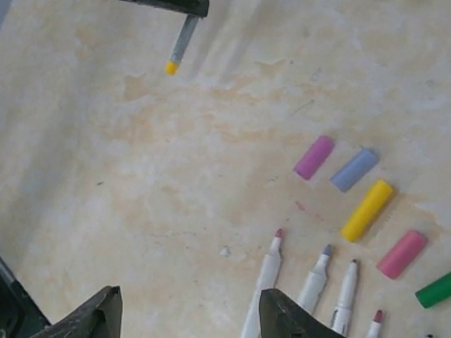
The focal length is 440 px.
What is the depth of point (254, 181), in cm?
33.3
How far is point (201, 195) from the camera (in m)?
0.359
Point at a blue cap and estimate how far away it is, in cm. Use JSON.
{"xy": [364, 160], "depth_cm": 27.9}
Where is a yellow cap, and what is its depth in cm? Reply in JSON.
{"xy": [381, 191], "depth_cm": 26.6}
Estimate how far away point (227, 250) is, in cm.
33.6
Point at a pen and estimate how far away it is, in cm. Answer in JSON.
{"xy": [272, 261], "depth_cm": 30.6}
